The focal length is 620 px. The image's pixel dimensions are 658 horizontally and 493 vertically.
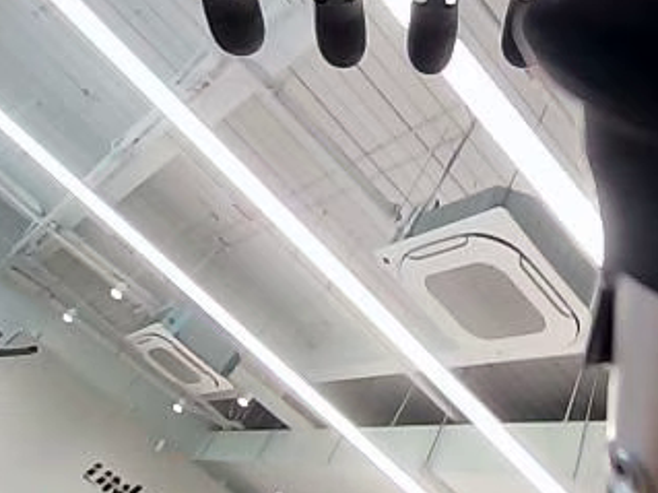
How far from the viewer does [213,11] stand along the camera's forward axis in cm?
17.5

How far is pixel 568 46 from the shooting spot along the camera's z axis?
0.161ft

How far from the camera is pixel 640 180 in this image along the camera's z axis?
5.1 centimetres

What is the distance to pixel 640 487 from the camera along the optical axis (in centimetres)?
7.8

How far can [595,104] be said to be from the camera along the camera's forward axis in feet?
0.17

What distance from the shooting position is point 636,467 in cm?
7.6
